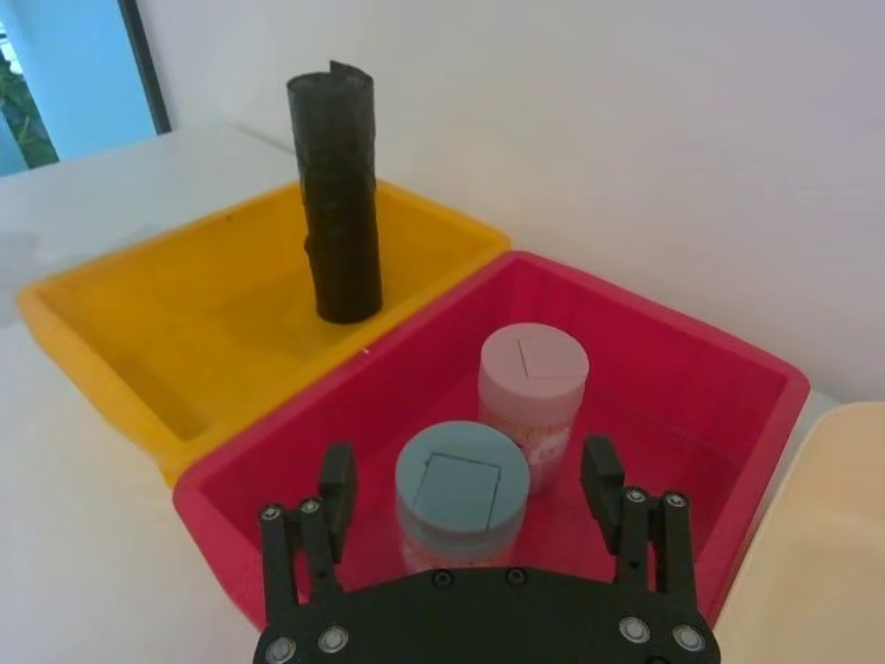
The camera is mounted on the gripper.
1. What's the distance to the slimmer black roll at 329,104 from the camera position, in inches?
Depth: 11.6 in.
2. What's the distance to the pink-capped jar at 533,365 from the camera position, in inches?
Depth: 9.8 in.
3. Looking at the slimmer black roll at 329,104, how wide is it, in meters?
0.044 m wide.
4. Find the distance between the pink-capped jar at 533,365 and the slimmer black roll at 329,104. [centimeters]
It's about 17.8 cm.
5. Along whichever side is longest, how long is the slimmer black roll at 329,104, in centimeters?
Roughly 16.4 cm at its longest.
